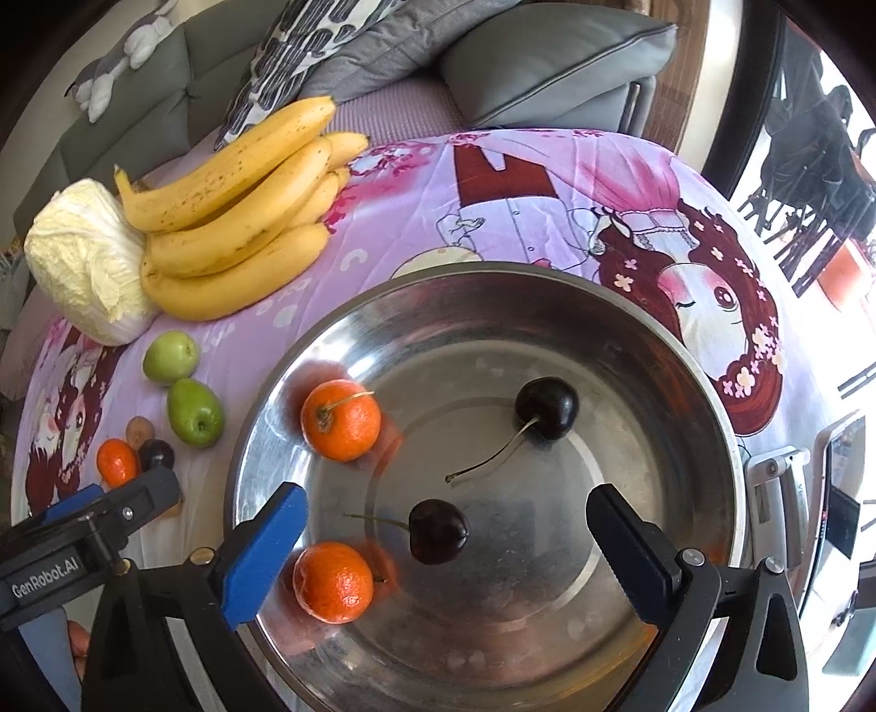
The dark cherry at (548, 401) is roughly 28 mm across.
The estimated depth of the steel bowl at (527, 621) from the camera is 121 mm.
